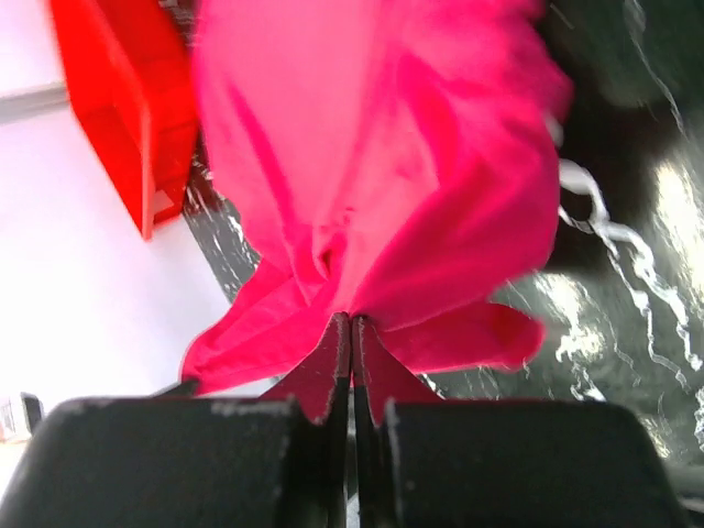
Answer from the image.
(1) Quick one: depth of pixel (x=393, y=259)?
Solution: 6.3 inches
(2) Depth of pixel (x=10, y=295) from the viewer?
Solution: 27.9 inches
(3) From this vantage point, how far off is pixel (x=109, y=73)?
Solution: 28.9 inches
